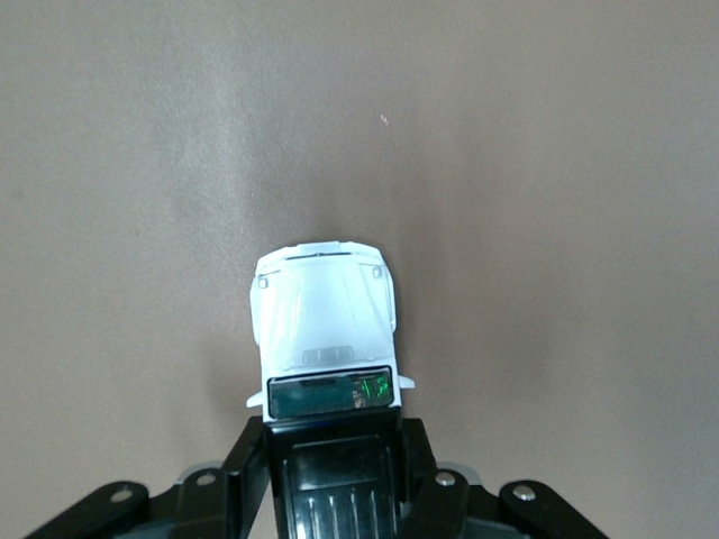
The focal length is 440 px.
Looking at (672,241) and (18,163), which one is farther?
(672,241)

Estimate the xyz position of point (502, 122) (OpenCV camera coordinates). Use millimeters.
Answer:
(55, -59, 170)

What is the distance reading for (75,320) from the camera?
167 mm

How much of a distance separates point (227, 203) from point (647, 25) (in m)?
0.178

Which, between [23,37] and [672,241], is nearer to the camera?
[23,37]

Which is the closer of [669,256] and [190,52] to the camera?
[190,52]

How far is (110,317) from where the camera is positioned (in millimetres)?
168

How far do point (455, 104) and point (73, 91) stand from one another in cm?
14.2

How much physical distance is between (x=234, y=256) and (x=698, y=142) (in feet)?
0.633

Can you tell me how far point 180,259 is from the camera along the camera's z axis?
0.167 metres

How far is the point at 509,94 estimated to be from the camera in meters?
0.169

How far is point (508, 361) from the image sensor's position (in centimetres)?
18.2

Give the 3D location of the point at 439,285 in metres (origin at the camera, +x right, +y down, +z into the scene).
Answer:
(0.031, 0.005, 0.176)

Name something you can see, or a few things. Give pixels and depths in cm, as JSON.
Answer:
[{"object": "white jeep toy", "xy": [324, 326], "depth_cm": 14.4}, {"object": "brown table", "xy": [562, 168], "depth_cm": 17.4}]

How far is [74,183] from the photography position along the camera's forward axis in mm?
161

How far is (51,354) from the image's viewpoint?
0.168 meters

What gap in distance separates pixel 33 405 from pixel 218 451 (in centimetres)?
7.4

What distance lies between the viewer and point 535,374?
18.4cm
